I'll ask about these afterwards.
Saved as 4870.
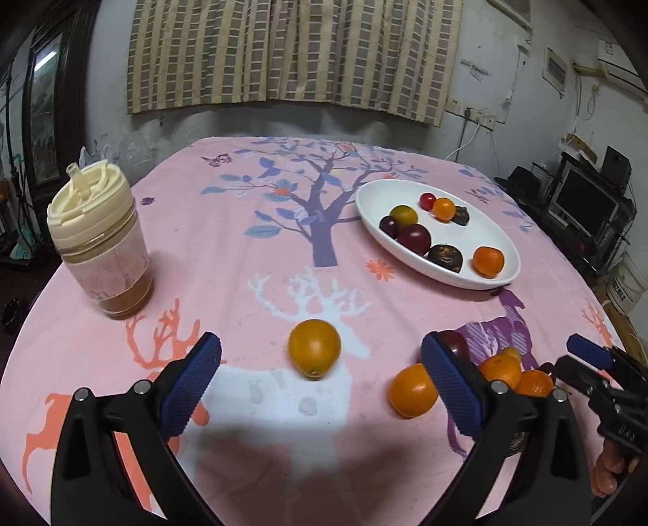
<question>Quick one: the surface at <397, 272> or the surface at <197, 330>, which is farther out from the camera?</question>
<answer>The surface at <397, 272></answer>
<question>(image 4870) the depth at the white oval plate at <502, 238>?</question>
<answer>31.8 centimeters</answer>
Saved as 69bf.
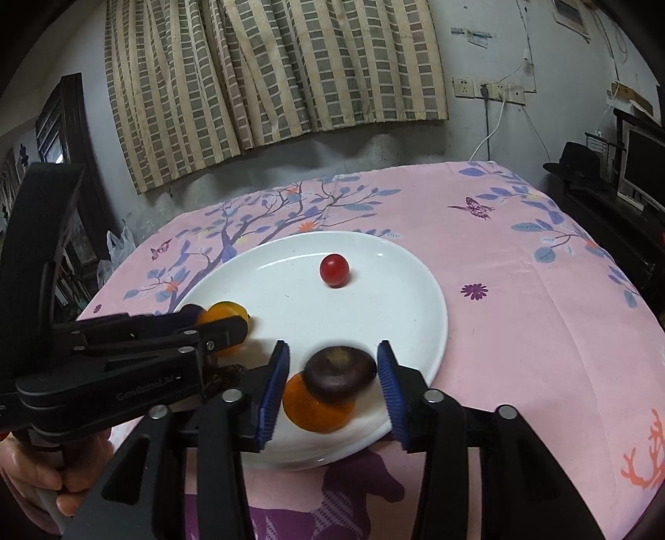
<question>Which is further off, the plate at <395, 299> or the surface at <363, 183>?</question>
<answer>The surface at <363, 183></answer>
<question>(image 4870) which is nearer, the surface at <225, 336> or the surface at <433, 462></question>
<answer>The surface at <433, 462></answer>
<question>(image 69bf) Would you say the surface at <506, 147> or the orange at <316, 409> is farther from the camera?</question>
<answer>The surface at <506, 147></answer>
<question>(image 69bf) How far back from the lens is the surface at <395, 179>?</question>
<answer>46.5 centimeters</answer>
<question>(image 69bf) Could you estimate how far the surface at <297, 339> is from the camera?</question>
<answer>21.6 centimeters</answer>
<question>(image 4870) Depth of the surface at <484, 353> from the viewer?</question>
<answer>19.2 centimeters</answer>
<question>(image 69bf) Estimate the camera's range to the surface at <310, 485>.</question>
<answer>12.0 centimeters</answer>
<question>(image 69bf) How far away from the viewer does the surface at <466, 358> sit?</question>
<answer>16.5 centimeters</answer>
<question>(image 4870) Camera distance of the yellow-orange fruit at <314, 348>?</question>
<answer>15.5 centimeters</answer>
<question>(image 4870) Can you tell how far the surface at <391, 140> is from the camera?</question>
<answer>103.5 centimeters</answer>
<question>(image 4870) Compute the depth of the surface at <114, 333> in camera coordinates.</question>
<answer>15.7 centimeters</answer>
